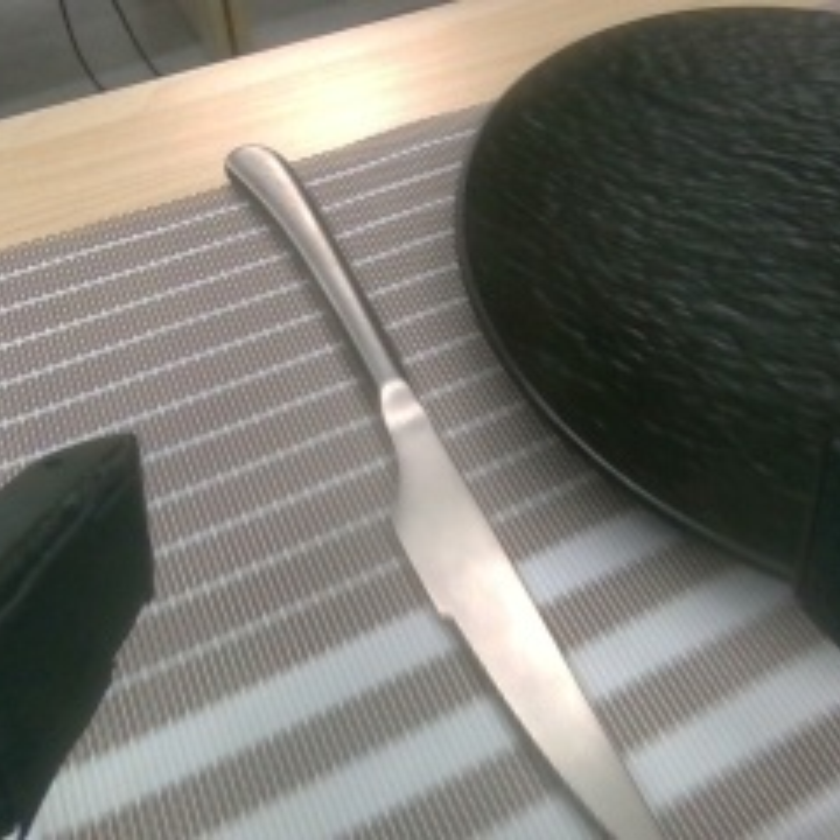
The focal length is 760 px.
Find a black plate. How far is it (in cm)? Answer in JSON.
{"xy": [799, 204], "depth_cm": 22.1}
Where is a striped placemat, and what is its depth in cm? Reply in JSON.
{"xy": [299, 719], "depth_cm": 15.6}
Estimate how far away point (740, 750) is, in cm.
15.3
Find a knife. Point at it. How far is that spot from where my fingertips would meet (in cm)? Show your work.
Where the fingertips would meet: at (460, 470), depth ≈ 11.4 cm
Knife: at (463, 568), depth ≈ 17.1 cm
Forward = object depth − fingertip depth = 17.1 − 11.4 = 5.7 cm
Right of the fingertips ≈ 0.6 cm
Down from the fingertips ≈ 2.6 cm
Straight-line distance = √(forward² + right² + down²) = √(5.7² + 0.6² + 2.6²) = 6.3 cm
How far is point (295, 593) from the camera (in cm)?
17.0
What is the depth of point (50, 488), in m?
0.079
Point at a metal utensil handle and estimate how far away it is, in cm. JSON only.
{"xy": [257, 169], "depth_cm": 23.2}
